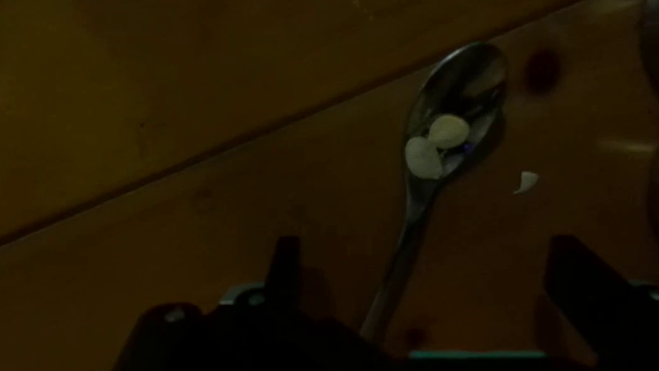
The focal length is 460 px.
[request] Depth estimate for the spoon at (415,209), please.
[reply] Estimated at 0.183 m.
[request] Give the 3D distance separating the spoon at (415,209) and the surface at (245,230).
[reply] Somewhere around 0.067 m.
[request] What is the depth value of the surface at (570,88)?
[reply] Estimated at 0.192 m.
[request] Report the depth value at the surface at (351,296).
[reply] Its depth is about 0.184 m.
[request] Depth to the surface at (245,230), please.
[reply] It's roughly 0.170 m from the lens.
